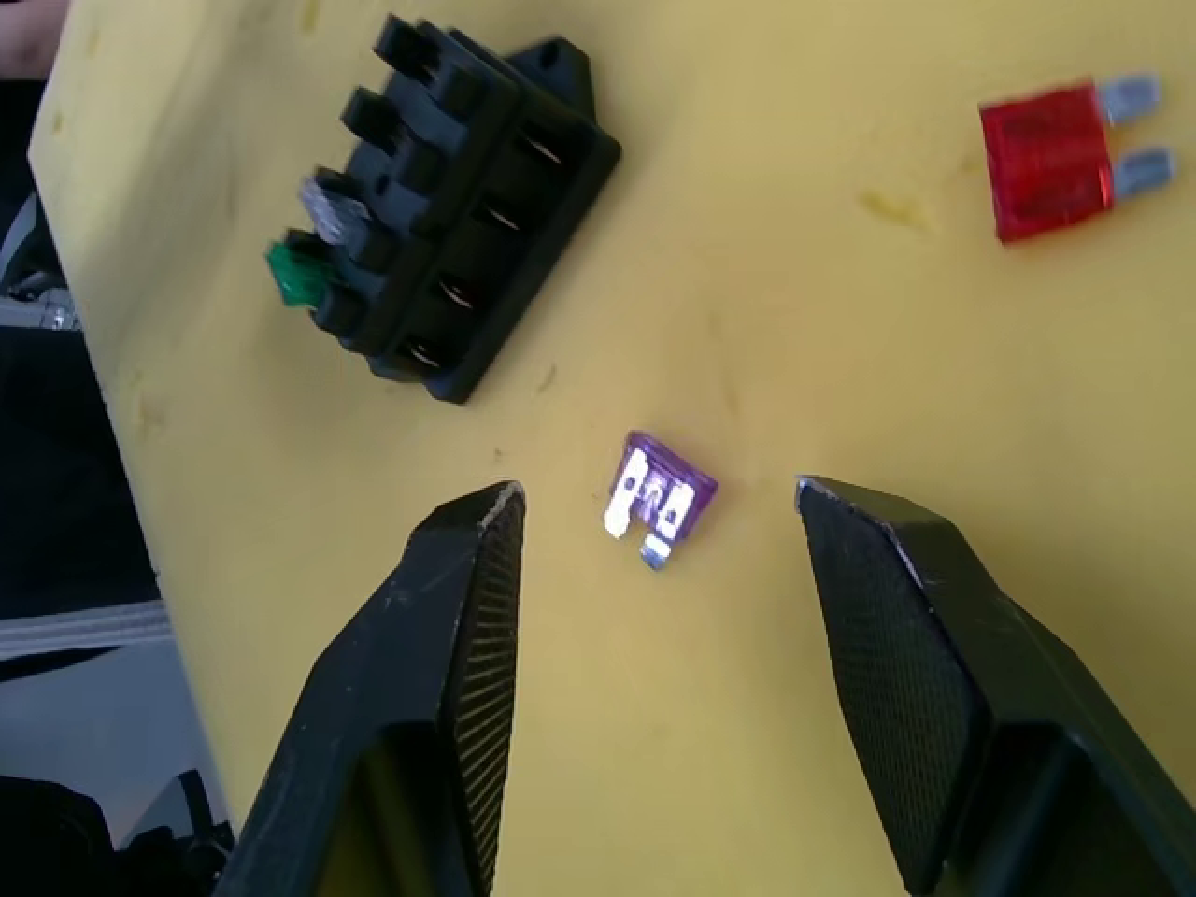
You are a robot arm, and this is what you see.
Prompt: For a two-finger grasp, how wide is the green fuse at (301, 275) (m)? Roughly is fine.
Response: The green fuse at (301, 275): about 0.01 meters.

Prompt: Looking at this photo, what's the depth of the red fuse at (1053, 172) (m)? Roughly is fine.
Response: It's about 0.09 meters away.

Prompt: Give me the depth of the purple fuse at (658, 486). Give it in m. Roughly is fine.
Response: 0.12 meters.

